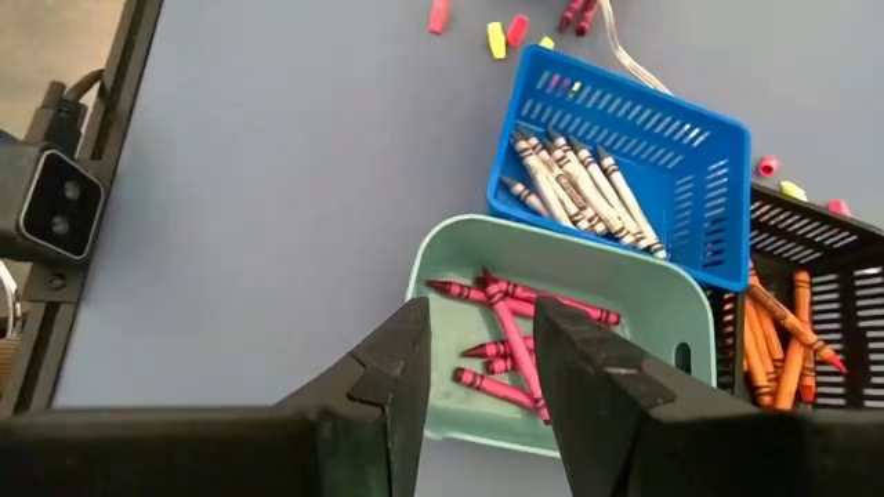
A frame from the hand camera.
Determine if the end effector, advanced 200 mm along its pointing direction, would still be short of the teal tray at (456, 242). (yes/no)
no
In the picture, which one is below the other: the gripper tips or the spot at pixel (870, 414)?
the spot at pixel (870, 414)
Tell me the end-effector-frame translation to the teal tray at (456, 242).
4 mm to the left, 24 mm down, 127 mm forward
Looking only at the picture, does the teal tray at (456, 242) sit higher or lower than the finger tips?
higher
